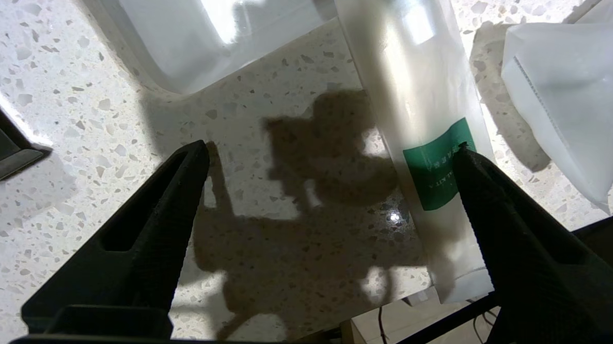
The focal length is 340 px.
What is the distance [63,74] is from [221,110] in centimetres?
5.9

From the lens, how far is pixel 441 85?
120 mm

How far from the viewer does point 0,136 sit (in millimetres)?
121

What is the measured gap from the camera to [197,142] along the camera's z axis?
124mm

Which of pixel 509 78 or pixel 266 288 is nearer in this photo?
pixel 509 78

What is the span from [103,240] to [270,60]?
0.08m

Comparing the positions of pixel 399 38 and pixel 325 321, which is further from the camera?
pixel 325 321

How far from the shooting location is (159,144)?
0.13 metres

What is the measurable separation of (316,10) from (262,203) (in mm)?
79

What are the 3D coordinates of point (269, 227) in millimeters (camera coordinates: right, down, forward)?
(-16, 24, 148)

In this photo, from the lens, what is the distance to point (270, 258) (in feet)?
0.51

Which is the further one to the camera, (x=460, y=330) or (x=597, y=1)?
(x=460, y=330)

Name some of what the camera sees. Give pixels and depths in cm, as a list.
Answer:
- counter (51,86): 12.5 cm
- green-labelled packet (427,136): 12.3 cm

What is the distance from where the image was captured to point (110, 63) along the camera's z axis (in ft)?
0.40

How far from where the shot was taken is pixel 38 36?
0.388 feet

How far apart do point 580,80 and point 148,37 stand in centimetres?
14.2

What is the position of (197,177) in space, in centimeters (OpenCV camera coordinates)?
(-4.2, 0.2, 12.7)

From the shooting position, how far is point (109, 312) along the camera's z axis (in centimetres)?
6.7
